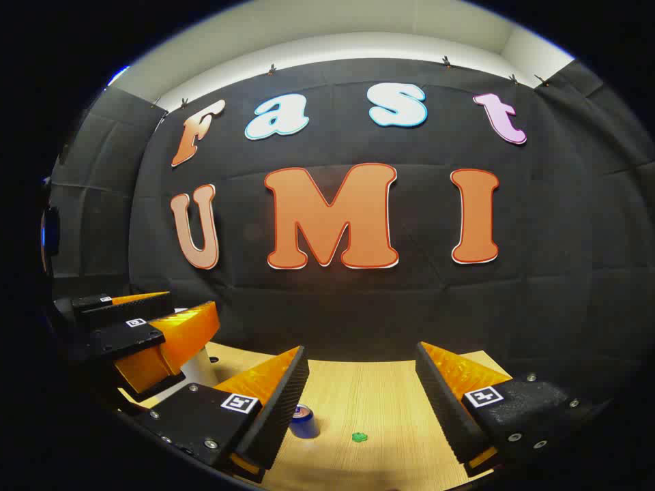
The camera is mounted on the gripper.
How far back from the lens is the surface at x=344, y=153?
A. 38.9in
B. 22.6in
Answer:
B
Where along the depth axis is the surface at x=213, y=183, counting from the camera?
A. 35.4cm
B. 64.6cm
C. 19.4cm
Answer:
B
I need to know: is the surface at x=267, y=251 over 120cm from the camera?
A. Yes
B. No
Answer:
B
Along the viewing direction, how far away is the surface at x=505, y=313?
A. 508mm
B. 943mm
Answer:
A
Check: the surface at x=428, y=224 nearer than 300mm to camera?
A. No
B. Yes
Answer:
A
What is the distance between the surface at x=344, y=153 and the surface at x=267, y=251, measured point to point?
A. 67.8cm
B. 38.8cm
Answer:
B
